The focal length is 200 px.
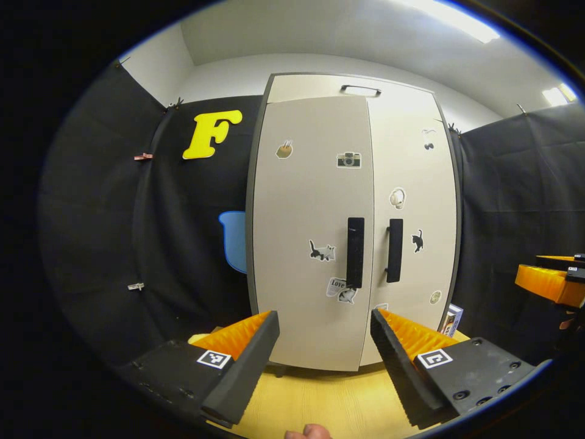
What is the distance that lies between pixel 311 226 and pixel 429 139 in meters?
0.413

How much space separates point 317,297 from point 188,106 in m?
1.258

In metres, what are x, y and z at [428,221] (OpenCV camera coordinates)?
(0.318, 0.004, 0.381)

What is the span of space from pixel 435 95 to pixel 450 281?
657 millimetres

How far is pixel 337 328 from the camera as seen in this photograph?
38.1cm

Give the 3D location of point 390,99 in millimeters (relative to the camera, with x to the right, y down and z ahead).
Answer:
(263, -398, 407)

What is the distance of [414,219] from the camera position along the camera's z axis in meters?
0.384

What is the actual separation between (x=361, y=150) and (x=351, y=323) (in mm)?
441

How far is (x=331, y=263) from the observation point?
1.261 feet

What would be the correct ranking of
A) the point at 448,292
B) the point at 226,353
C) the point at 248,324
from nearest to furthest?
the point at 226,353 → the point at 248,324 → the point at 448,292

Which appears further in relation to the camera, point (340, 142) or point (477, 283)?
point (477, 283)

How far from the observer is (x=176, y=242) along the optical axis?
798 mm

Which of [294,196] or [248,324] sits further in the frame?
[294,196]

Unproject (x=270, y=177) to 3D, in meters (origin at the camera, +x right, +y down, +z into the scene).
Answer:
(-0.049, -0.105, 0.419)

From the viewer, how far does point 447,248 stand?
37.2cm

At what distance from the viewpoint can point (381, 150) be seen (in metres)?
0.396

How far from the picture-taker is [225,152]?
0.859m

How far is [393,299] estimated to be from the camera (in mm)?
384

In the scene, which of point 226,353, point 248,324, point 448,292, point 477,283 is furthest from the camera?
point 477,283

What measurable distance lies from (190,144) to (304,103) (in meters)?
0.715

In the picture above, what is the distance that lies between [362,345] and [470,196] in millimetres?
1053

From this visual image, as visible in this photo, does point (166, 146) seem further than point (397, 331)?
Yes

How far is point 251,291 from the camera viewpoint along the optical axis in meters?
0.418
